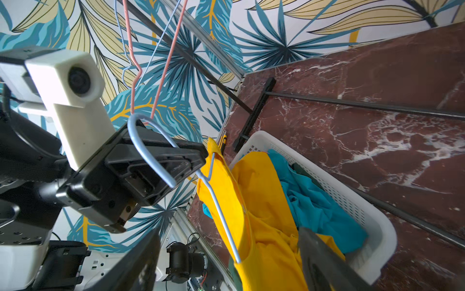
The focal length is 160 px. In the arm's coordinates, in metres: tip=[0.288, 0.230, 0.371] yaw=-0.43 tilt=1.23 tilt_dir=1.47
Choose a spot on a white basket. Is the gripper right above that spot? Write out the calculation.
White basket: at (367, 260)
Spot straight below the gripper: (355, 263)
Offset right in the picture ≈ 0.032 m
Offset up in the picture ≈ 0.000 m
Picture right, in the arm's axes = (cos(yaw), sin(yaw)) = (cos(-0.43), sin(-0.43)) = (0.909, -0.417)
Picture up, in the arm's axes = (-sin(yaw), cos(yaw)) = (0.417, 0.909)
Move = offset right × picture right + offset up × picture up = 0.032 × (0.909, -0.417) + 0.000 × (0.417, 0.909) = (0.029, -0.013) m
New position = tip + move = (0.288, 0.230) + (0.029, -0.013) = (0.317, 0.217) m
Length of the move = √(0.029² + (-0.013)²) = 0.032 m
Lined up (within 0.02 m)? 0.032 ≥ 0.02, so no
